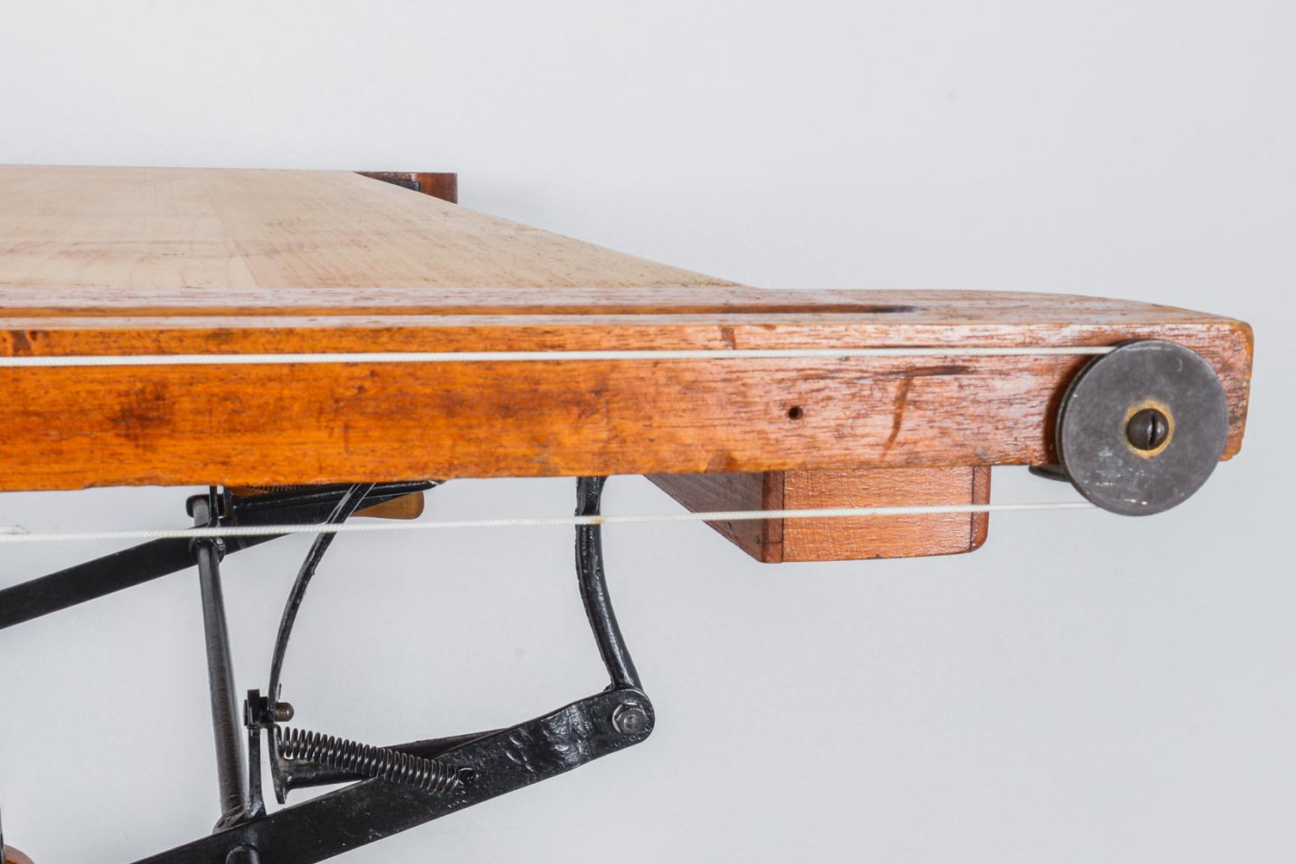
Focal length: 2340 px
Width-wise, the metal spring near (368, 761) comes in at 0.01m.
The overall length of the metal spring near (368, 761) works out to 0.06m.
